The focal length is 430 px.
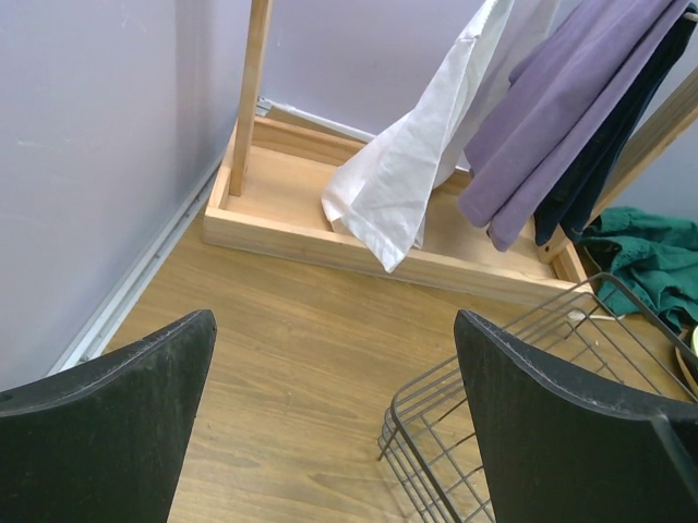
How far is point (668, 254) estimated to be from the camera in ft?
2.382

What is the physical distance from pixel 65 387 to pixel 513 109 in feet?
1.976

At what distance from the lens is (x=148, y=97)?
1.467 feet

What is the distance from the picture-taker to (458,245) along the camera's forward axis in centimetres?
68.9

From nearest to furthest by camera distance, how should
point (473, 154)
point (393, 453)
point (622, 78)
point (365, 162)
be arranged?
1. point (622, 78)
2. point (393, 453)
3. point (365, 162)
4. point (473, 154)

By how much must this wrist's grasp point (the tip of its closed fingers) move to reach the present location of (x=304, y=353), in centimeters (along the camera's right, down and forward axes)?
(-4.8, 8.2, 34.7)

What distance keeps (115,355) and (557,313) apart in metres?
0.681

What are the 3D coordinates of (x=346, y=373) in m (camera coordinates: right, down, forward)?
(-0.007, 0.124, 0.496)

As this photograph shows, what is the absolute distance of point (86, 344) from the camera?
1.467 ft

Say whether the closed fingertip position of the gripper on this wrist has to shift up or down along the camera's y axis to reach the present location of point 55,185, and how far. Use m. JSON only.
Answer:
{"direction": "up", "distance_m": 0.086}

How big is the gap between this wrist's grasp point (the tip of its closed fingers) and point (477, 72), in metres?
0.263

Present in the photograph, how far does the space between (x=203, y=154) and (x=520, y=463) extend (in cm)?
66.1

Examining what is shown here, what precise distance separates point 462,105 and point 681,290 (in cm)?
60.2

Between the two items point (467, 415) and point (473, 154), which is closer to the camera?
point (467, 415)

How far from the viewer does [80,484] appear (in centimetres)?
7.7

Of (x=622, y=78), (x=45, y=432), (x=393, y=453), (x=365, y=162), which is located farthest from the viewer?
(x=365, y=162)

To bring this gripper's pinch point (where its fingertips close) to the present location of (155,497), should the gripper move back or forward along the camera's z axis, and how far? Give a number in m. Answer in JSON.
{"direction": "back", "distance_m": 0.043}

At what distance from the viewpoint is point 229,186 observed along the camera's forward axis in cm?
60.2

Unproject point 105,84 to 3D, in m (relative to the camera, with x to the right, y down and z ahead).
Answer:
(-0.216, -0.160, 0.370)

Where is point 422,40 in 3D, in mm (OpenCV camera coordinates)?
(119, -380, 713)

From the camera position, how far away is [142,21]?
0.392 m

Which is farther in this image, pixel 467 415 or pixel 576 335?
pixel 576 335

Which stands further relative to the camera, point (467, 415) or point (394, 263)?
point (467, 415)

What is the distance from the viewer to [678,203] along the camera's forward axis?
0.813m

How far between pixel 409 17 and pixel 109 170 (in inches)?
20.92

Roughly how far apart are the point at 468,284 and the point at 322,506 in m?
0.355

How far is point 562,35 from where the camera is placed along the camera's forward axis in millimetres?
503
